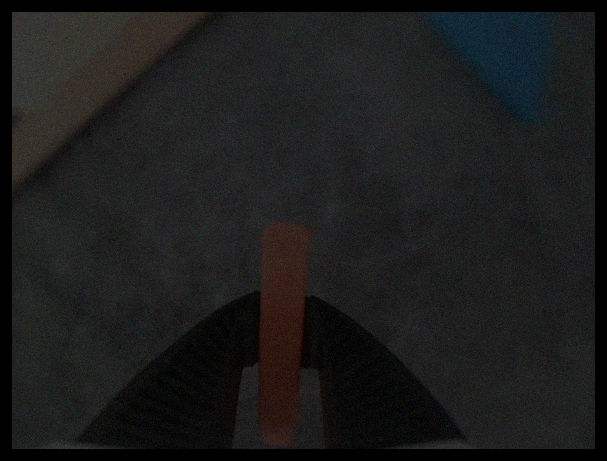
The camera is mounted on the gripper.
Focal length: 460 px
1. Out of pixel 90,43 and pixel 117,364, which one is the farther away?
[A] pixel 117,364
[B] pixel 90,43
A
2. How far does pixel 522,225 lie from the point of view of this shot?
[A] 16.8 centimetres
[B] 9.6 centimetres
A
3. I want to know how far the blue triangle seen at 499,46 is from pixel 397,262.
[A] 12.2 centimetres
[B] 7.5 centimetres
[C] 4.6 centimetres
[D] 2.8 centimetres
B
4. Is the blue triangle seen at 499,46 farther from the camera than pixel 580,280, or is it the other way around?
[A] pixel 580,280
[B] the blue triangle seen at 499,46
A
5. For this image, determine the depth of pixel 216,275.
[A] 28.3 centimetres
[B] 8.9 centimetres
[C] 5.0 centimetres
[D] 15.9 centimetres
D
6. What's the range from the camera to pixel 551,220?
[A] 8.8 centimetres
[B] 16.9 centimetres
B
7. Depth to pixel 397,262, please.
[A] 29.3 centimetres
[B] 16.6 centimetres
B
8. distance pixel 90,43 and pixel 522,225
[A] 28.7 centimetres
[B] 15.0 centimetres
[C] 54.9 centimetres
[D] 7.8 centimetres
B
